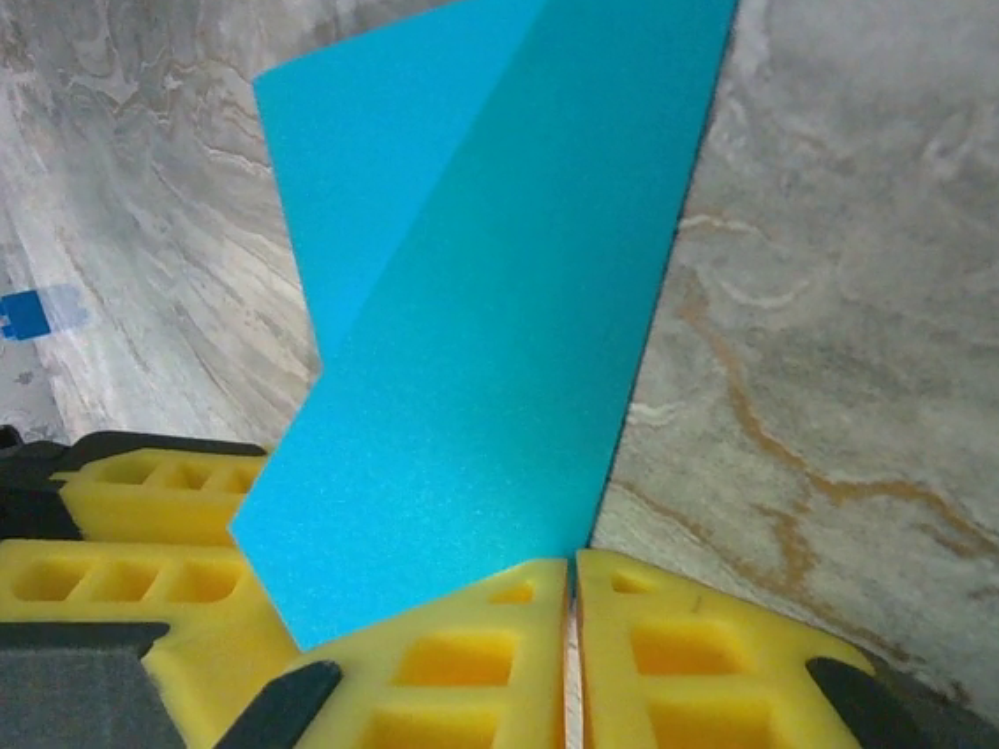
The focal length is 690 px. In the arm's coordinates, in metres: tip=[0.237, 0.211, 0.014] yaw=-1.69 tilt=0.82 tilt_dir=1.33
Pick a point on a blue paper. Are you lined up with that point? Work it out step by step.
Blue paper: at (444, 457)
Spot straight below the gripper: (586, 578)
Offset right in the image: about -0.013 m
Offset up in the image: about 0.019 m
Image right, in the arm's axes = (cos(yaw), sin(yaw)) = (cos(-1.69), sin(-1.69)) = (-0.119, -0.993)
Image up, in the arm's axes = (-sin(yaw), cos(yaw)) = (0.993, -0.119)
Move = offset right * image right + offset up * image up = -0.013 * (-0.119, -0.993) + 0.019 * (0.993, -0.119) = (0.020, 0.011) m
Target = tip + move = (0.237, 0.211) + (0.020, 0.011) = (0.257, 0.222) m
Distance to move = sqrt(0.020^2 + 0.011^2) = 0.023 m
Lined up (within 0.02 m)? 0.023 >= 0.02, so no
